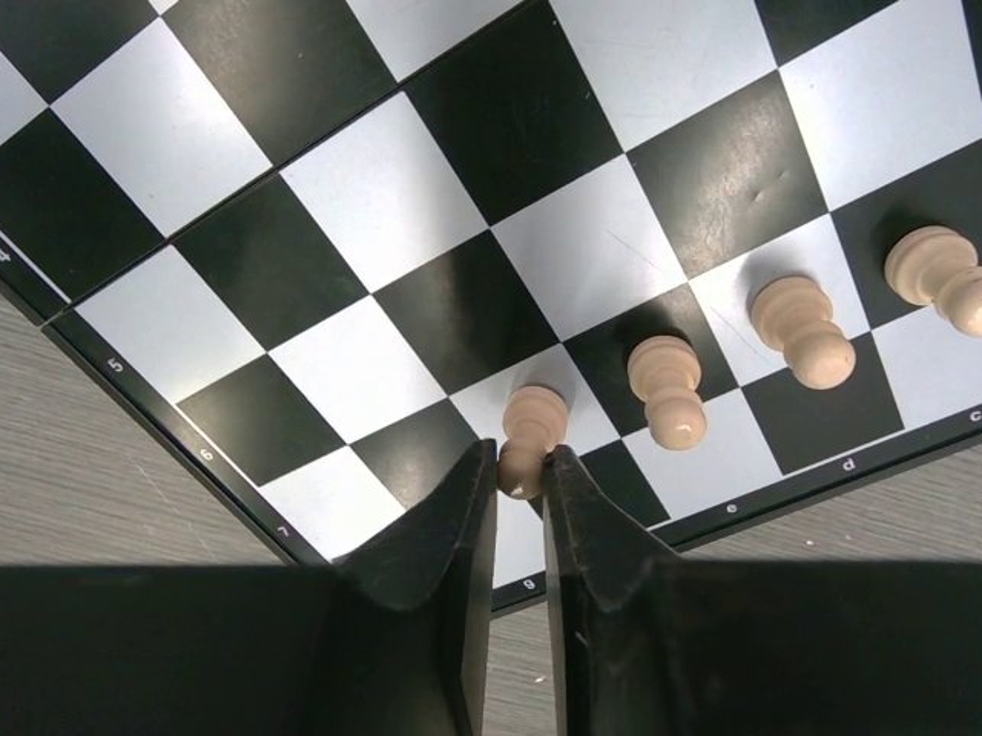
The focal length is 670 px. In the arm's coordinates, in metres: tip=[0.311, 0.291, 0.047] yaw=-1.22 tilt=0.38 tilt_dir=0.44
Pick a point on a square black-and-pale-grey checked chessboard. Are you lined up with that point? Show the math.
Square black-and-pale-grey checked chessboard: at (355, 213)
Where the gripper would land: (517, 456)
Offset right in the image ≈ -0.035 m
Offset up in the image ≈ 0.051 m
Image right, in the arm's axes = (cos(yaw), sin(yaw)) = (cos(-1.22), sin(-1.22)) = (0.344, -0.939)
Image up, in the arm's axes = (-sin(yaw), cos(yaw)) = (0.939, 0.344)
Move = offset right * image right + offset up * image up = -0.035 * (0.344, -0.939) + 0.051 * (0.939, 0.344) = (0.036, 0.050) m
Target = tip + move = (0.311, 0.291) + (0.036, 0.050) = (0.347, 0.341) m
Distance to move = sqrt(0.036^2 + 0.050^2) = 0.062 m
Lined up (within 0.02 m)? 0.062 >= 0.02, so no
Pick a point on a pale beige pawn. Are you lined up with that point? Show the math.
Pale beige pawn: at (938, 276)
Where the gripper would land: (517, 456)
Offset right in the image ≈ 0.082 m
Offset up in the image ≈ 0.043 m
Image right, in the arm's axes = (cos(yaw), sin(yaw)) = (cos(-1.22), sin(-1.22)) = (0.344, -0.939)
Image up, in the arm's axes = (-sin(yaw), cos(yaw)) = (0.939, 0.344)
Move = offset right * image right + offset up * image up = 0.082 * (0.344, -0.939) + 0.043 * (0.939, 0.344) = (0.069, -0.062) m
Target = tip + move = (0.311, 0.291) + (0.069, -0.062) = (0.380, 0.229) m
Distance to move = sqrt(0.069^2 + (-0.062)^2) = 0.093 m
Lined up (within 0.02 m)? 0.093 >= 0.02, so no
